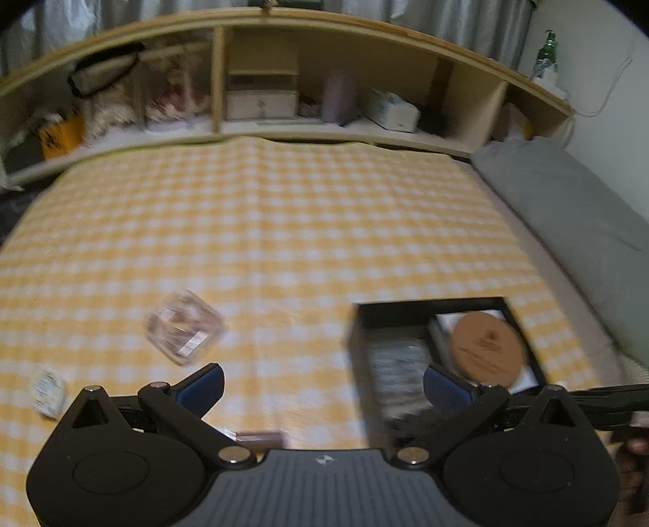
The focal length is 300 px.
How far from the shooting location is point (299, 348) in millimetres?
323

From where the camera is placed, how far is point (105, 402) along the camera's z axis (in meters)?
0.073

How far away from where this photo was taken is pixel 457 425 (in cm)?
7.1

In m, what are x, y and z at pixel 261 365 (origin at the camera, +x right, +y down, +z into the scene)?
(-0.063, 0.072, 0.302)

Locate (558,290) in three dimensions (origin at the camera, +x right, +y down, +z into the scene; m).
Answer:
(0.455, -0.011, 0.457)

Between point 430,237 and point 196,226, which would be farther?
point 430,237

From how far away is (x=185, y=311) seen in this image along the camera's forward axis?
323 millimetres

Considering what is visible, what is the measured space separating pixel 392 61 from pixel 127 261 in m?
0.868

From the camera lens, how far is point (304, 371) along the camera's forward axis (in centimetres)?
30.5

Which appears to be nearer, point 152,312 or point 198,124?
point 152,312

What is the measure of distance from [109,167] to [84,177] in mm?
61

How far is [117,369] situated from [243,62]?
66.7 cm

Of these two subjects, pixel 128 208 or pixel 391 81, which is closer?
pixel 128 208

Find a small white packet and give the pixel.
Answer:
(48, 391)

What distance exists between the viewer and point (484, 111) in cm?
63.6

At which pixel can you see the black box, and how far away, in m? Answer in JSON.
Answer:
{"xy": [357, 324], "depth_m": 0.282}

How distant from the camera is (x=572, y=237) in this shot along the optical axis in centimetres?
46.1

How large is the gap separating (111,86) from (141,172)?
0.957 feet

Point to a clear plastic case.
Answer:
(185, 328)

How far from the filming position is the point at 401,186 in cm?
54.8
